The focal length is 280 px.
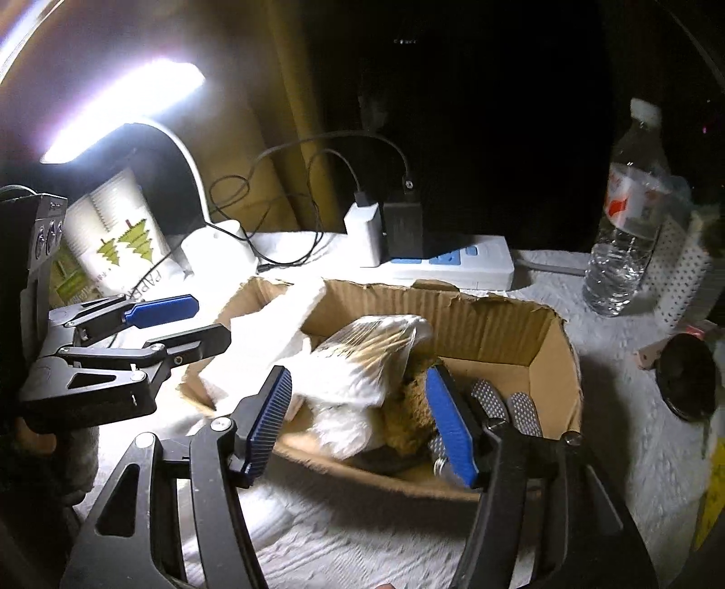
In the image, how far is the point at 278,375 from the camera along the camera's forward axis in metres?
0.102

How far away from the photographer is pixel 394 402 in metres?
0.169

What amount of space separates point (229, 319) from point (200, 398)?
0.074m

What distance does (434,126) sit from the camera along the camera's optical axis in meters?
0.355

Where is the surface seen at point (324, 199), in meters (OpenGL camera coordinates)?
(-0.067, 0.188, -0.519)

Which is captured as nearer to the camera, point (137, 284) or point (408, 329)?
point (408, 329)

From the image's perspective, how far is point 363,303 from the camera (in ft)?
0.731

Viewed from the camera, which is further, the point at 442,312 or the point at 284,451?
the point at 442,312

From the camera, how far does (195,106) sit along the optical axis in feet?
1.060

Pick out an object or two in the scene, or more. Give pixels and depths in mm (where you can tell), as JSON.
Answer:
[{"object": "water bottle", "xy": [630, 218]}, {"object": "brown sponge", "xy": [408, 417], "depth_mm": 160}, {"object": "torn cardboard box", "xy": [476, 322], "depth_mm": 196}, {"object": "power strip", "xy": [453, 263], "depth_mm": 287}]

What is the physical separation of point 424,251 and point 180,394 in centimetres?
27.3

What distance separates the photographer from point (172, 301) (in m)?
0.178

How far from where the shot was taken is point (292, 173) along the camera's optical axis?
0.481 meters

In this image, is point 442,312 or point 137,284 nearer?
point 442,312

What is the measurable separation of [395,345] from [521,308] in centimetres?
9.6

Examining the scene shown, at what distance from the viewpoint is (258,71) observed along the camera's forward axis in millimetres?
325

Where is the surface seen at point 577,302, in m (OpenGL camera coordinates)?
(0.247, -0.007, -0.245)

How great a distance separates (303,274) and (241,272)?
8.9 cm
